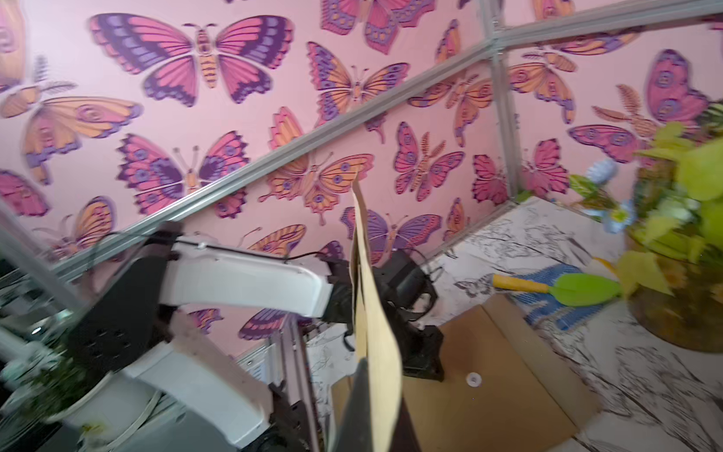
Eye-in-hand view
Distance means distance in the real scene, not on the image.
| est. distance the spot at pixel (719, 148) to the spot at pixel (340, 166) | 589 millimeters |
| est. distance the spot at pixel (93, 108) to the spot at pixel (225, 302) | 451 millimeters |
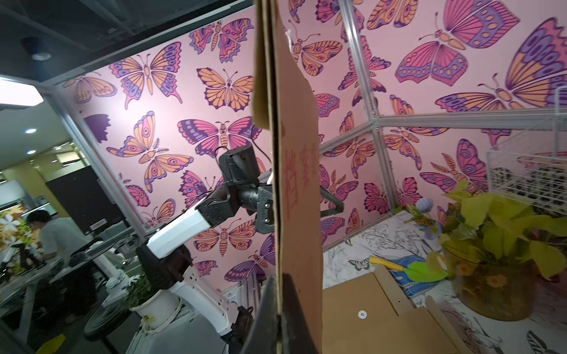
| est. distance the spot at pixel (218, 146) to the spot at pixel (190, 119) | 132 millimeters |
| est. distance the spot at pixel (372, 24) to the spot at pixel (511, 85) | 436 millimeters |
